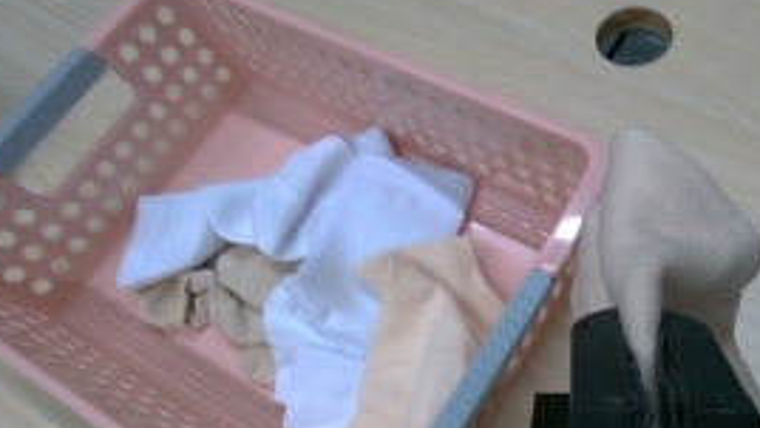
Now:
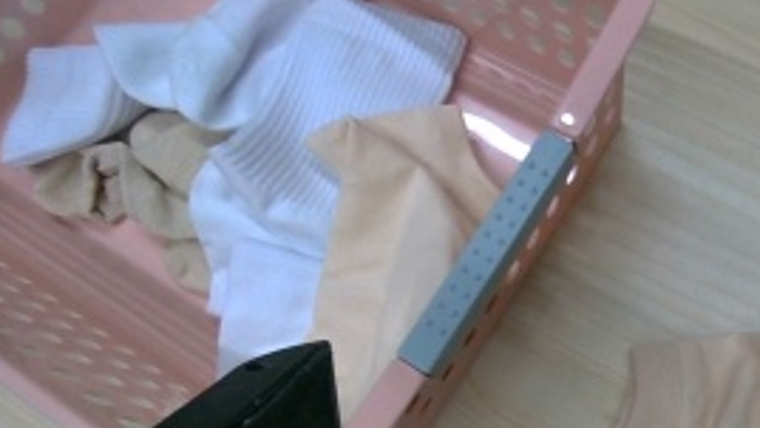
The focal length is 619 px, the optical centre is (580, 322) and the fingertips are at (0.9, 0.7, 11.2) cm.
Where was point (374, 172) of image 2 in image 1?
[406, 291]
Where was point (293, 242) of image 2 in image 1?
[342, 345]
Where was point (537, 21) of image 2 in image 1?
[528, 174]
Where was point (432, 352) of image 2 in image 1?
out of view
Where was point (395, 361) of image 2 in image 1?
out of view
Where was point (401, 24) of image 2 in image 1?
[425, 173]
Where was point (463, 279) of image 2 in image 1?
[475, 377]
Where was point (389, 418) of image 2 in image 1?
out of view
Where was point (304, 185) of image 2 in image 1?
[352, 301]
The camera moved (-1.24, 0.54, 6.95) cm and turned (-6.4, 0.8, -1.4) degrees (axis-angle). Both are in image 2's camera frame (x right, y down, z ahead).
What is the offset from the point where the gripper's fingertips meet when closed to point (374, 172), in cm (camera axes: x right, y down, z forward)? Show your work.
Same point in image 1: (406, 291)
Lens distortion: small
Without the rotation = (406, 291) rotated by (6.4, -0.8, 1.4) degrees = (396, 216)
Disparity in y = 216 - 172 = 44 px
Pixels from centre = 216 - 322 = -106 px
Depth = (focal length * move down - pixels from centre * move ahead) / disparity = (619 * 0.54 - (-106) * 6.95) / 44 = (334.26 - (-736.7)) / 44 = 1070.96 / 44 = 24.3 cm
Right of the camera = (x - centre x) * depth / focal length = (374 - 580) * 24.3 / 619 = -8.1 cm
Down from the camera = (y - centre y) * depth / focal length = (172 - 322) * 24.3 / 619 = -5.9 cm
Offset = (right, down, depth) - fingertips = (-8.1, -5.9, 24.3) - (0.9, 0.7, 11.2) = (-9.0, -6.6, 13.1) cm
Between the fingers? no
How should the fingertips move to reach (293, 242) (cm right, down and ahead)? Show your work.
Same point in image 1: (342, 345)
Lens distortion: small
Without the rotation = (342, 345) rotated by (6.4, -0.8, 1.4) degrees = (332, 270)
Disparity in x = 332 - 293 = 39 px
Pixels from centre = 332 - 580 = -248 px
Depth = (focal length * move right - pixels from centre * move ahead) / disparity = (619 * (-1.24) - (-248) * 6.95) / 39 = (-767.56 - (-1723.6)) / 39 = 956.04 / 39 = 24.5 cm
Right of the camera = (x - centre x) * depth / focal length = (293 - 580) * 24.5 / 619 = -11.4 cm
Down from the camera = (y - centre y) * depth / focal length = (242 - 322) * 24.5 / 619 = -3.2 cm
Offset = (right, down, depth) - fingertips = (-11.4, -3.2, 24.5) - (0.9, 0.7, 11.2) = (-12.3, -3.9, 13.3) cm
Between the fingers? no
